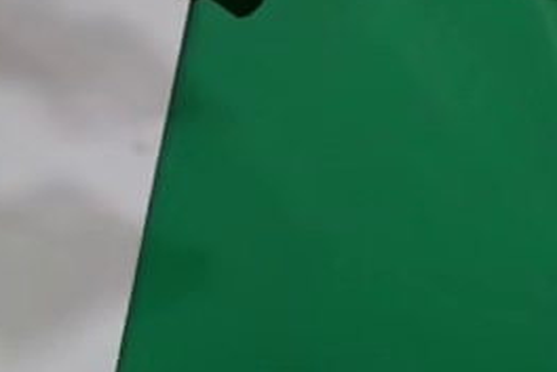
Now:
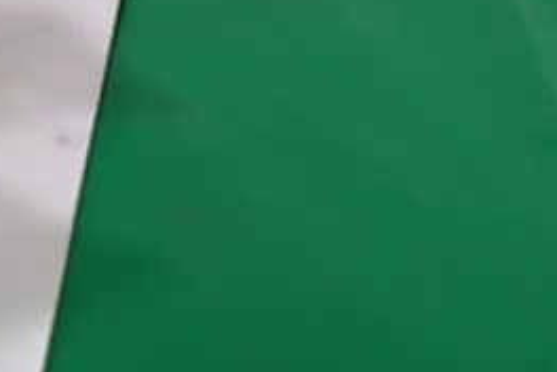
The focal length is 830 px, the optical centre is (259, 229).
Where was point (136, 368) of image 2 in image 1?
[192, 355]
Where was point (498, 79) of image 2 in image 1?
[523, 104]
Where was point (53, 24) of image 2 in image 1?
[129, 35]
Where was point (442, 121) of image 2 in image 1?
[467, 144]
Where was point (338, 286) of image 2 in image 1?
[364, 293]
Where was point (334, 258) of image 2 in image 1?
[362, 268]
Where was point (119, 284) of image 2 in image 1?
[180, 281]
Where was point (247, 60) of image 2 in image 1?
[298, 77]
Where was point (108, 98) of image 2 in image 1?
[175, 109]
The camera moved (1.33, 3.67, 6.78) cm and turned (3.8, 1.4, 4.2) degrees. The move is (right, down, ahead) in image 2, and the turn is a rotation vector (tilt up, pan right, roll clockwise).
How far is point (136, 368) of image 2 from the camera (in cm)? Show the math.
Same point in image 1: (192, 355)
Lens distortion: small
Corrected for the turn = (192, 355) rotated by (-3.8, -1.4, -4.2) degrees = (182, 418)
Parallax in y = 418 − 368 = 50 px
Pixels from centre = 418 − 229 = 189 px
Depth = (focal length × move down − pixels from centre × move ahead) ÷ parallax = (830 × 3.67 − 189 × 6.78) ÷ 50 = (3046.1 − 1281.42) ÷ 50 = 1764.68 ÷ 50 = 35.3 cm
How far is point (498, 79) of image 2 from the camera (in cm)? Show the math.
Same point in image 1: (523, 104)
Lens distortion: small
Corrected for the turn = (523, 104) rotated by (-3.8, -1.4, -4.2) degrees = (491, 143)
Parallax in y = 143 − 79 = 64 px
Pixels from centre = 143 − 229 = -86 px
Depth = (focal length × move down − pixels from centre × move ahead) ÷ parallax = (830 × 3.67 − (-86) × 6.78) ÷ 64 = (3046.1 − (-583.08)) ÷ 64 = 3629.18 ÷ 64 = 56.7 cm
